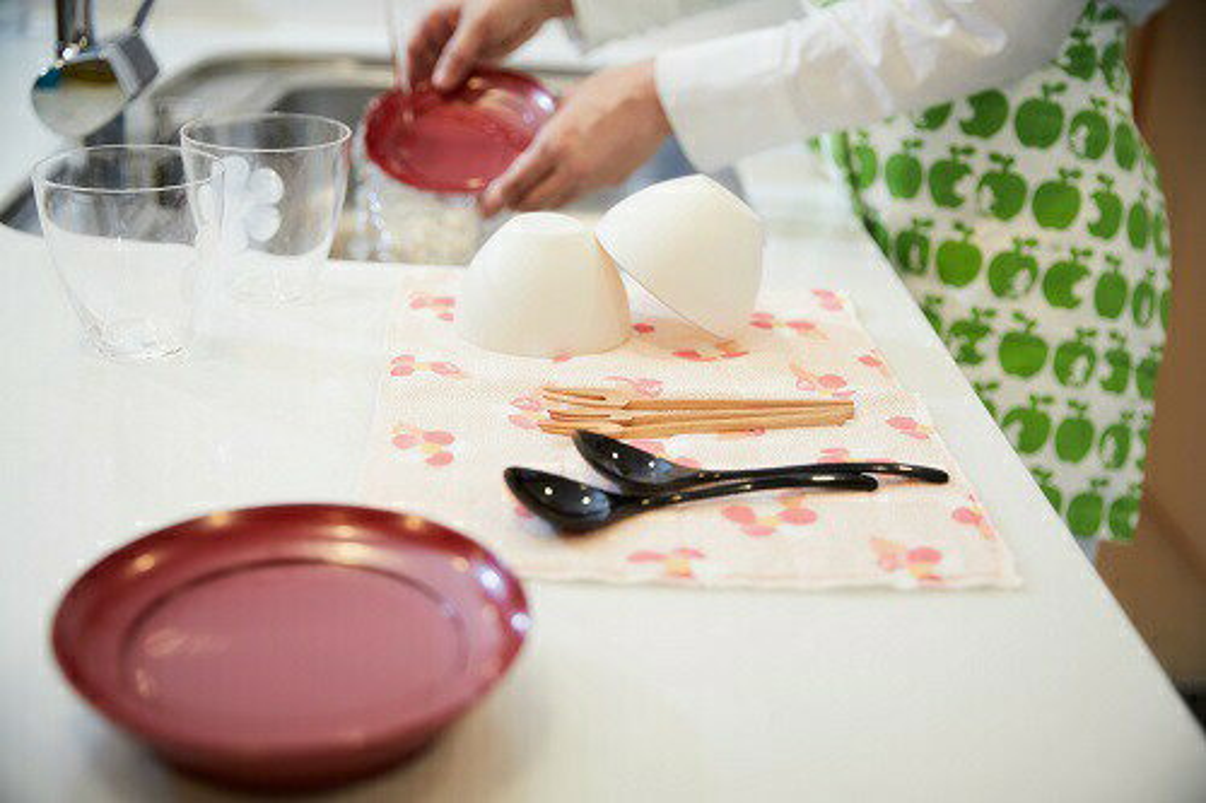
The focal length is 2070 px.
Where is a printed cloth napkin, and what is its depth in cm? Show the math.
Position in the image: (703, 538)
Endpoints: (379, 408), (982, 510)
Size in the image = √((982 − 379)² + (510 − 408)²) = 612 px
Actual size ≈ 29.9 cm
Depth = focal length × actual size ÷ size in the image = 2070 × 29.9 ÷ 612 = 101.1 cm
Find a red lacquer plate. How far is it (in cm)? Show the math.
Position in the image: (290, 640)
Endpoints: (59, 654), (527, 625)
Size in the image = √((527 − 59)² + (654 − 625)²) = 469 px
Actual size ≈ 18.5 cm
Depth = focal length × actual size ÷ size in the image = 2070 × 18.5 ÷ 469 = 81.7 cm
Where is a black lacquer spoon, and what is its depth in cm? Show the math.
Position in the image: (686, 476)
Endpoints: (580, 452), (946, 476)
Size in the image = √((946 − 580)² + (476 − 452)²) = 367 px
Actual size ≈ 17.6 cm
Depth = focal length × actual size ÷ size in the image = 2070 × 17.6 ÷ 367 = 99.3 cm
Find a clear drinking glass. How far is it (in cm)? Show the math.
Position in the image: (131, 242)
Endpoints: (112, 145), (153, 355)
Size in the image = √((153 − 112)² + (355 − 145)²) = 214 px
Actual size ≈ 11.2 cm
Depth = focal length × actual size ÷ size in the image = 2070 × 11.2 ÷ 214 = 108.3 cm
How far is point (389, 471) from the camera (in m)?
0.985
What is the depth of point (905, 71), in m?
1.306
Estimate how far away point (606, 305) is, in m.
1.138
